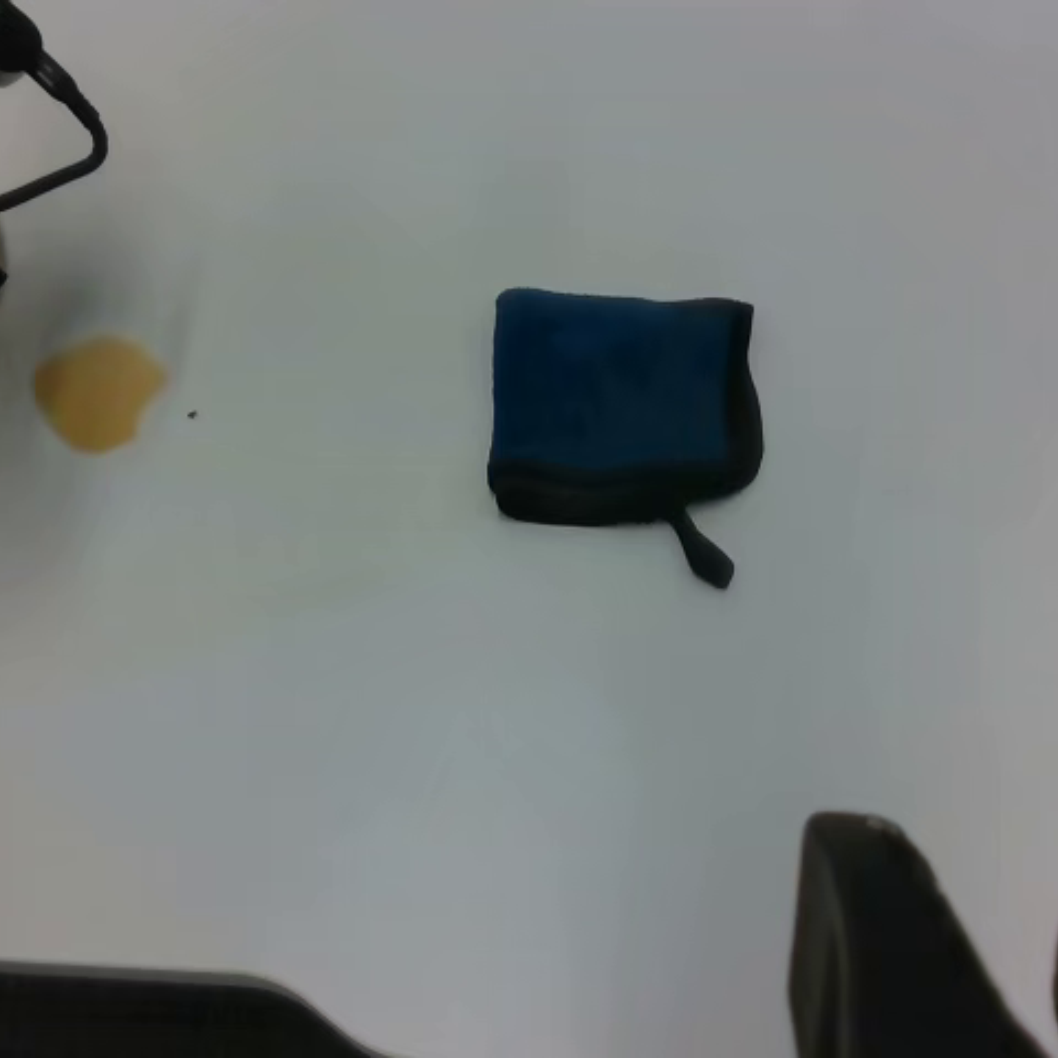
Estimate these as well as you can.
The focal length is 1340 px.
> The stain @ (98,386) — depth? Tell me briefly.
Roughly 616 mm from the viewpoint.
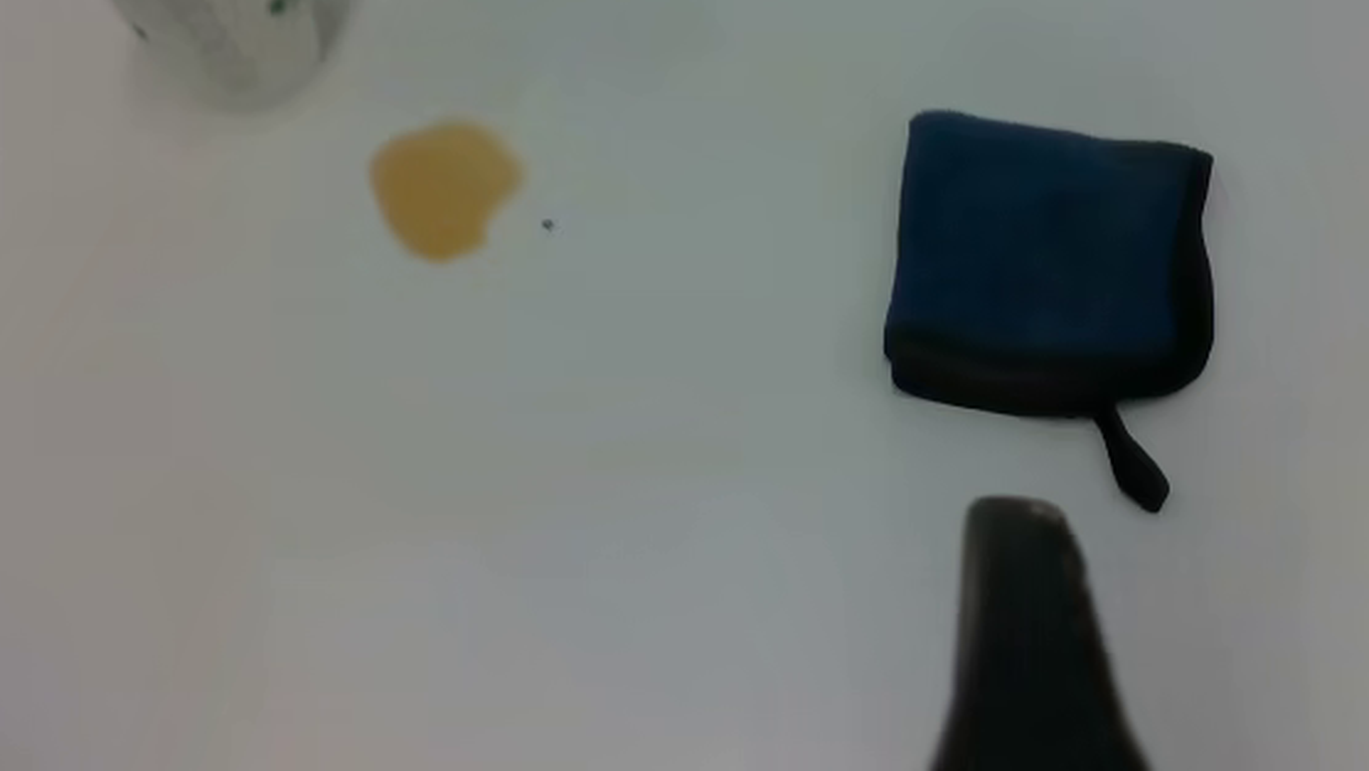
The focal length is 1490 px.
> The tea stain — depth? Tell me briefly.
Roughly 598 mm from the viewpoint.
